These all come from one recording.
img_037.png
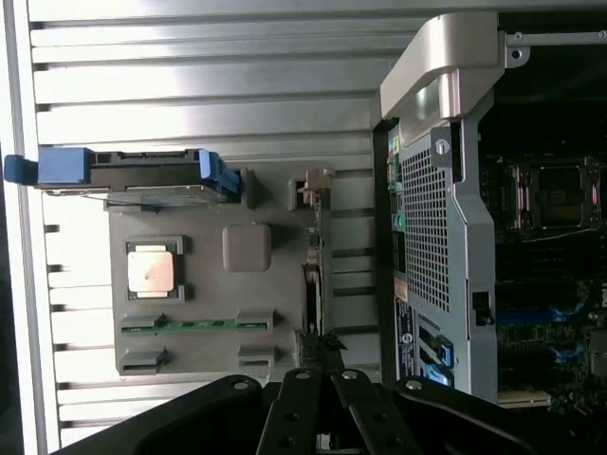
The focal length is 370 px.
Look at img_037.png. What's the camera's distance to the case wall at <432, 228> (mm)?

Close to 264 mm.

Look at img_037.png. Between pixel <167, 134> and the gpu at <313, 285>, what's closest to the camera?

The gpu at <313, 285> is closer to the camera.

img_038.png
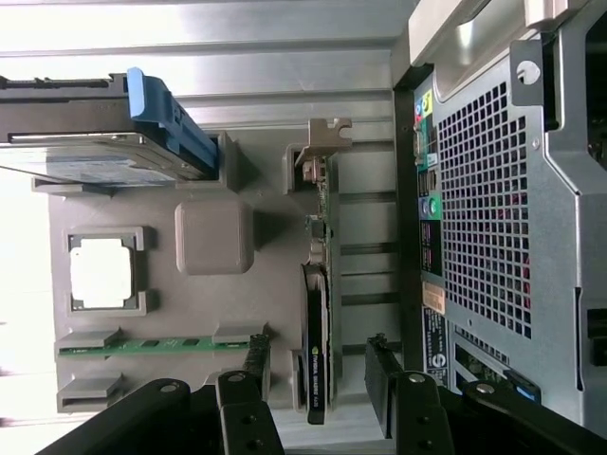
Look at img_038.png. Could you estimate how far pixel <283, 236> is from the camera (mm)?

Estimated at 285 mm.

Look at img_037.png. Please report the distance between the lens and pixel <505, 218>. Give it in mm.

Approximately 362 mm.

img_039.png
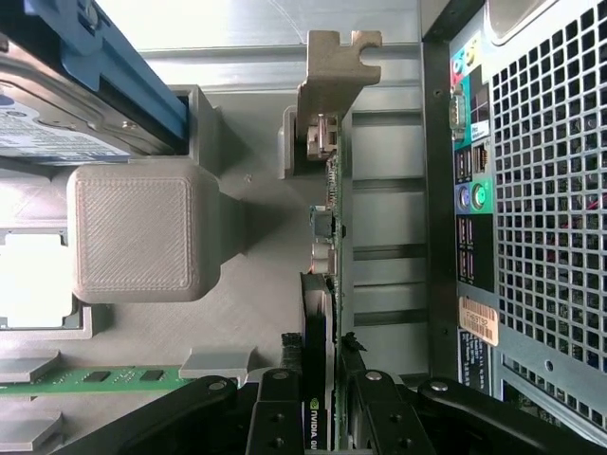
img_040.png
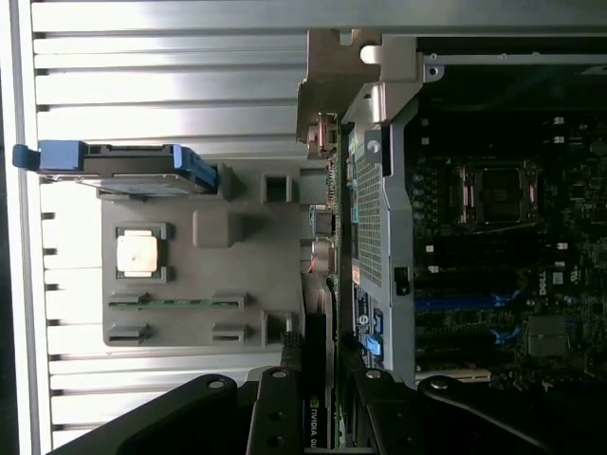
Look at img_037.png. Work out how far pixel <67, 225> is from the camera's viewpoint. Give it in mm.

371 mm from the camera.

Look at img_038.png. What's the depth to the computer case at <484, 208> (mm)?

Maybe 184 mm.

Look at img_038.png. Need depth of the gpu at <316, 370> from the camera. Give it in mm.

Roughly 213 mm from the viewpoint.

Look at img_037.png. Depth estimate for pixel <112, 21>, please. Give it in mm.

368 mm from the camera.

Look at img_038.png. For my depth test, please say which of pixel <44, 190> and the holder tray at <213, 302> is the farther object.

The holder tray at <213, 302>, by depth.

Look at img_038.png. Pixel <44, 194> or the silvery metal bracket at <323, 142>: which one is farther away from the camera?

Pixel <44, 194> is further away.

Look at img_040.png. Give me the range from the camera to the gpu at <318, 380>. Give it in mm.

It's 134 mm away.

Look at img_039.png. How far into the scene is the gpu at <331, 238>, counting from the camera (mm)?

That's 148 mm.

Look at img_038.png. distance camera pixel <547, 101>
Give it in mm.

The depth is 140 mm.

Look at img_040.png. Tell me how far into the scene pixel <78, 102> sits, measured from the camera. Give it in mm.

Its depth is about 417 mm.

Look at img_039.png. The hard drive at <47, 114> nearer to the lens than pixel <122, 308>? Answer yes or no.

yes

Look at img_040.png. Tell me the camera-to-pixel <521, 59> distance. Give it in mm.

Pixel <521, 59> sits about 261 mm away.

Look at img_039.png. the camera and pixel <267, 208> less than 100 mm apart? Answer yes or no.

no

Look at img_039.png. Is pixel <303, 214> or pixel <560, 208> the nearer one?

Pixel <560, 208>, by the look of it.

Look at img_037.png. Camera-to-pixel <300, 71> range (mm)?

Around 372 mm.

